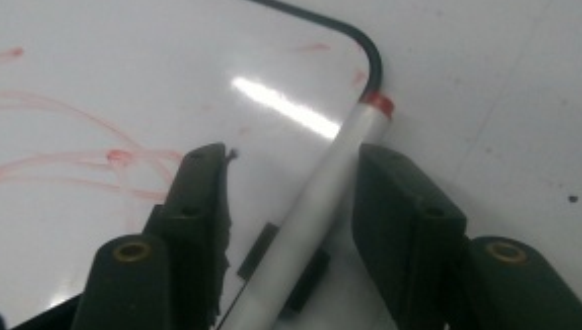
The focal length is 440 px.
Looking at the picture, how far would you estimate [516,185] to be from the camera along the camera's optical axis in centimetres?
11.6

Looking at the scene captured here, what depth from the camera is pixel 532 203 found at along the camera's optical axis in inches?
4.49

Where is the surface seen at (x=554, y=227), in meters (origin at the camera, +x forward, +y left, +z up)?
(0.111, -0.063, -0.015)

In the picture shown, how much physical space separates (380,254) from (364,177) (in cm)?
1.6

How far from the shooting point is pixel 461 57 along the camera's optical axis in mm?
133

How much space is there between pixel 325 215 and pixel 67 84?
0.356 ft

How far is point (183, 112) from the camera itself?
5.36 inches

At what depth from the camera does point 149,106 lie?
0.139 meters

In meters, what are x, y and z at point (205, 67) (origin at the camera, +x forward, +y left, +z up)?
(0.142, 0.028, 0.032)

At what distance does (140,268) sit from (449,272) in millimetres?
49

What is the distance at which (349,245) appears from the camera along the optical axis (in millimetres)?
116

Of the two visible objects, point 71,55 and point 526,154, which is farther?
point 71,55

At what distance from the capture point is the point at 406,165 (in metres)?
0.089

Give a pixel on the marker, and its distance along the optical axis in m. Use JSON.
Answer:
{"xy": [305, 229], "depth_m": 0.095}

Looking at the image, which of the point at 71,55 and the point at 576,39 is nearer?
the point at 576,39

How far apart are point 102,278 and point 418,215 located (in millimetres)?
50

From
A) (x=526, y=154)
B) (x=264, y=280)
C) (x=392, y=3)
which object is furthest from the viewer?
(x=392, y=3)

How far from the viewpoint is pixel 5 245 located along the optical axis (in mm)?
128
